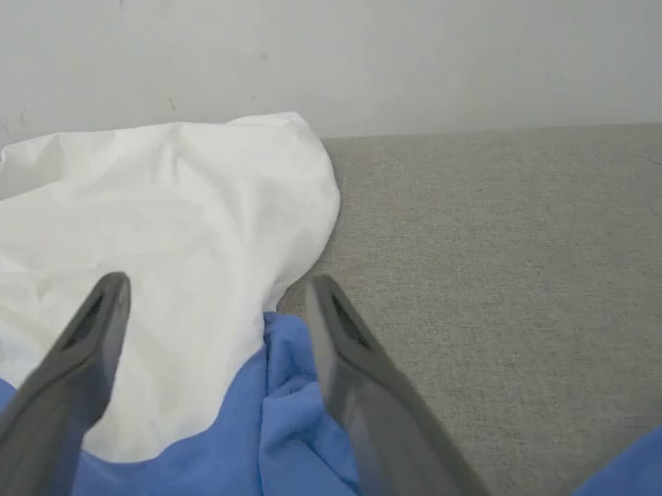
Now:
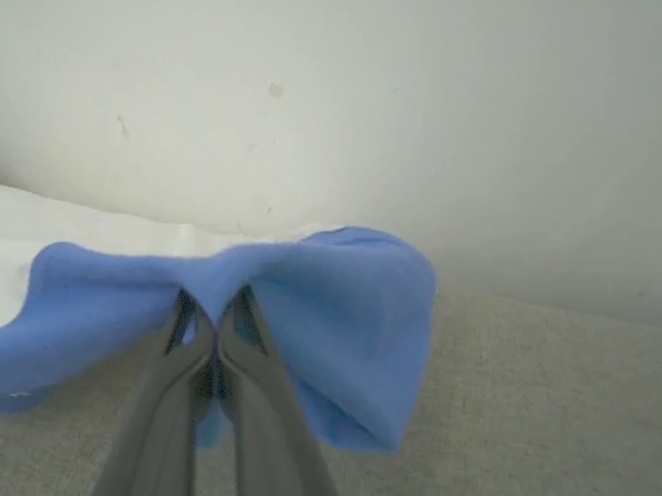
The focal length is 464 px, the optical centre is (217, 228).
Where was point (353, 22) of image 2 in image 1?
out of view
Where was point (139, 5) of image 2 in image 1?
[210, 7]
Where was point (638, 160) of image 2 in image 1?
[505, 44]
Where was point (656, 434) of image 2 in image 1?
[522, 146]
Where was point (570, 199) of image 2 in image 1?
[477, 78]
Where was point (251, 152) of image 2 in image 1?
[282, 89]
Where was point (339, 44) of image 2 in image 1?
[325, 8]
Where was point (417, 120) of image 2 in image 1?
[377, 46]
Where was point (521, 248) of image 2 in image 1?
[459, 120]
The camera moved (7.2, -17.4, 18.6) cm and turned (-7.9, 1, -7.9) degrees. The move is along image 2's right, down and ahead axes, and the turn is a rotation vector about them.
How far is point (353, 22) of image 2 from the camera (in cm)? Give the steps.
In image 1: out of view, so can't triangulate
Depth ~ 25.9 cm
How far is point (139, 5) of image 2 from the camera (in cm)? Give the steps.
In image 1: (210, 7)
Lens distortion: small
Corrected for the turn = (210, 7) rotated by (7.9, -1, 7.9) degrees = (239, -77)
Shift in x = 239 - 139 = 100 px
Pixels from centre = 239 - 217 = 22 px
Depth = (focal length * move right - pixels from centre * move ahead) / shift = (464 * 7.2 - 22 * 18.6) / 100 = (3340.8 - 409.2) / 100 = 2931.6 / 100 = 29.3 cm
